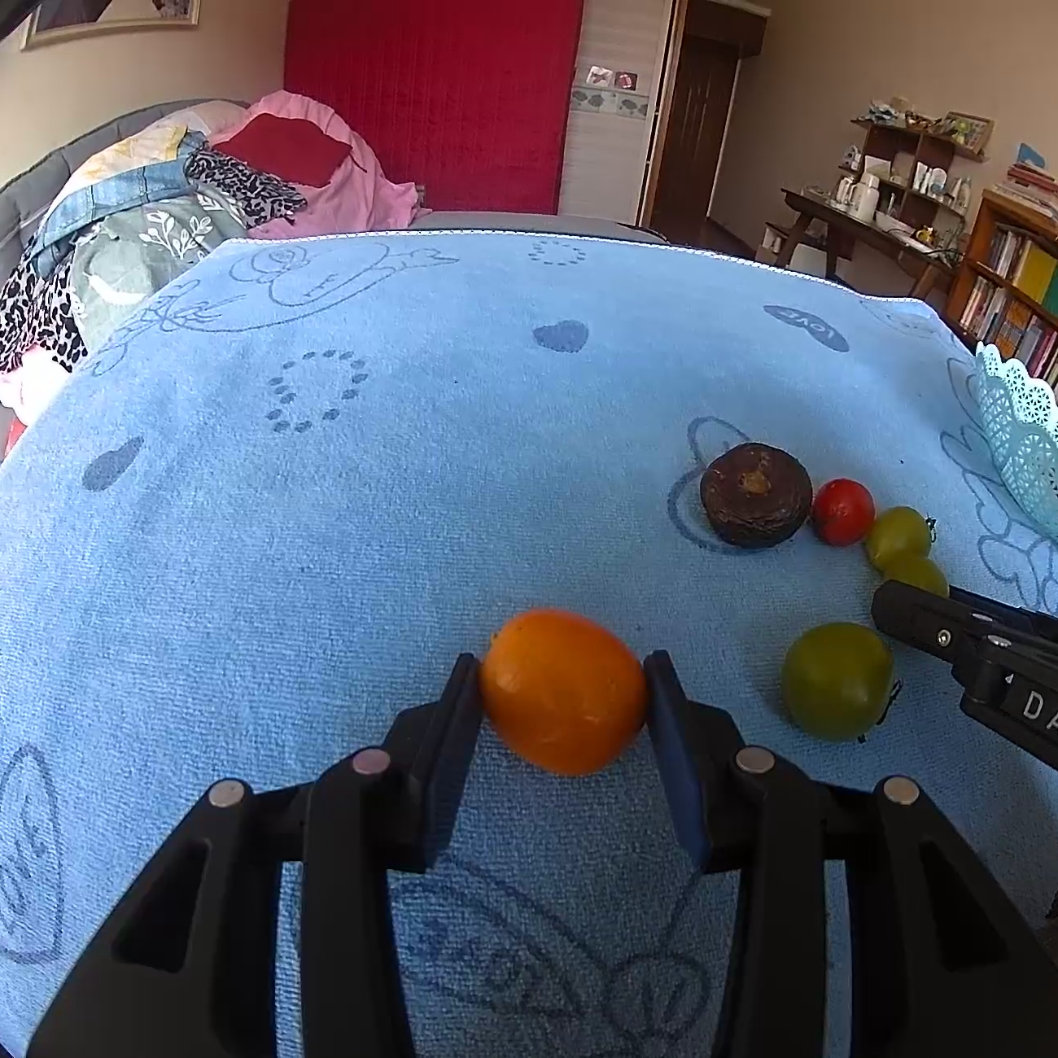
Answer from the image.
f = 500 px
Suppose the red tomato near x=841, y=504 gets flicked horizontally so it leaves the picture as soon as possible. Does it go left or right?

right

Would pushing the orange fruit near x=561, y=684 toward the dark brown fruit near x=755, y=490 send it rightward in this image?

yes

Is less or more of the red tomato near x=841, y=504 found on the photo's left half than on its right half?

less

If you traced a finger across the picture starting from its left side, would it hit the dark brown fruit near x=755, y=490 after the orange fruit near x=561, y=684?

yes

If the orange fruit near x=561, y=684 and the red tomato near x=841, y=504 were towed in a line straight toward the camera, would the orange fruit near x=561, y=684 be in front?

yes

